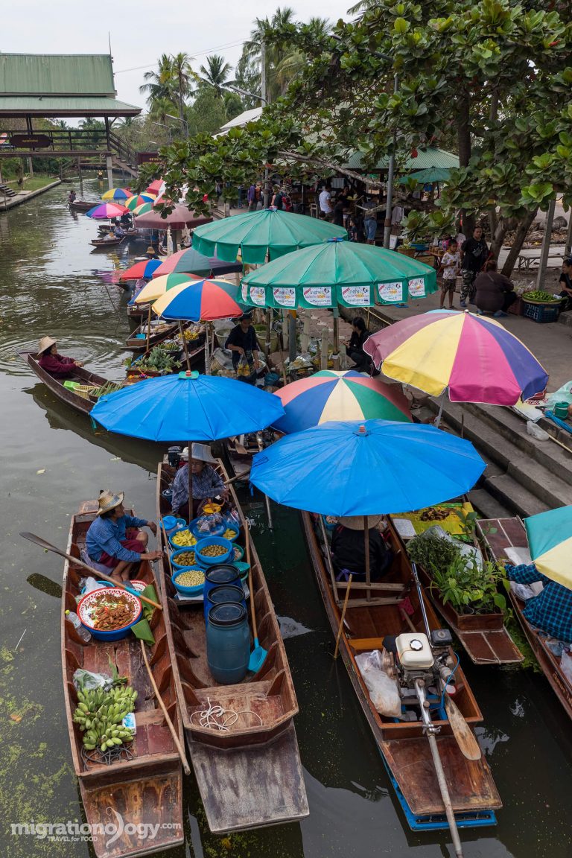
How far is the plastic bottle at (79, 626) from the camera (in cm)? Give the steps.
Opposite edges: (66, 610), (89, 642)
True size: about 39.2 cm
Size in the image = sqrt((89 - 66)^2 + (642 - 610)^2) = 39 px
Focal length: about 600 px
Distance from the camera = focal length * true size / size in the image = 600 * 39.2 / 39 = 603.1 cm
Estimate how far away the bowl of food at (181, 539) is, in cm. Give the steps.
Opposite edges: (169, 540), (196, 540)
True size: about 31.3 cm
Size in the image = 196 - 169 = 27 px
Distance from the camera = focal length * true size / size in the image = 600 * 31.3 / 27 = 695.6 cm
